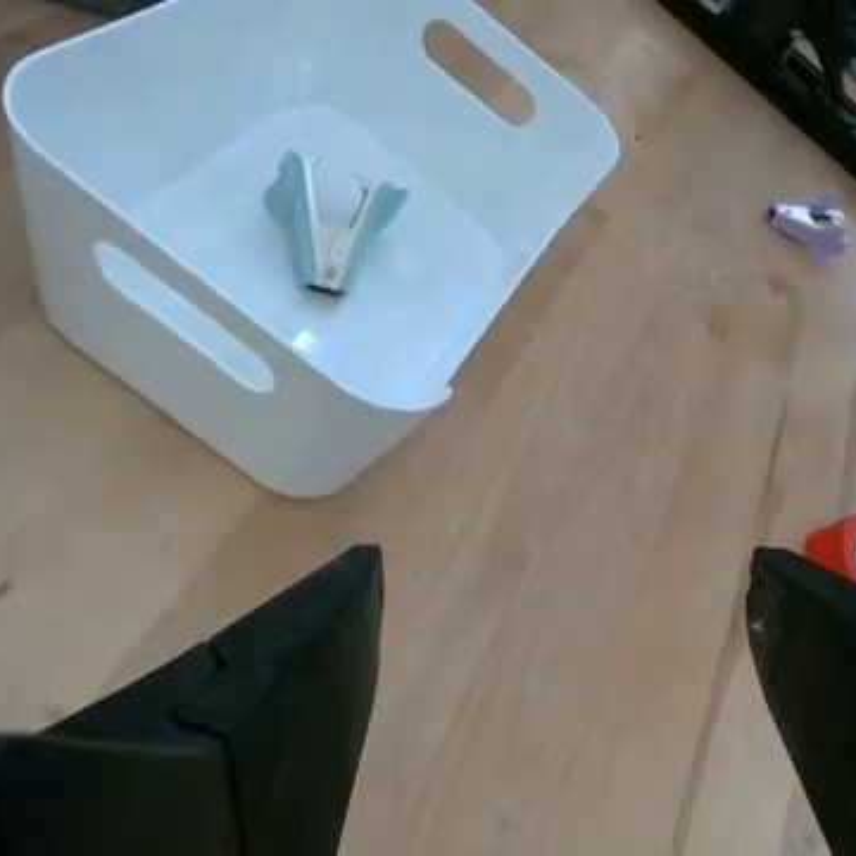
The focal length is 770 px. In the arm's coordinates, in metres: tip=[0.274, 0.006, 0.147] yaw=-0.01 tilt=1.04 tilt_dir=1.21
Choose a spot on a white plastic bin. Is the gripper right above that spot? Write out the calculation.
White plastic bin: at (162, 108)
Where the gripper would land: (259, 762)
Offset right in the image ≈ -0.079 m
Offset up in the image ≈ 0.191 m
Image right, in the arm's axes = (cos(yaw), sin(yaw)) = (cos(-0.01), sin(-0.01)) = (1.000, -0.010)
Image up, in the arm's axes = (-sin(yaw), cos(yaw)) = (0.010, 1.000)
Move = offset right × image right + offset up × image up = -0.079 × (1.000, -0.010) + 0.191 × (0.010, 1.000) = (-0.077, 0.192) m
New position = tip + move = (0.274, 0.006) + (-0.077, 0.192) = (0.197, 0.198) m
Length of the move = √((-0.077)² + 0.192²) = 0.207 m
Lined up (within 0.02 m)? 0.207 ≥ 0.02, so no
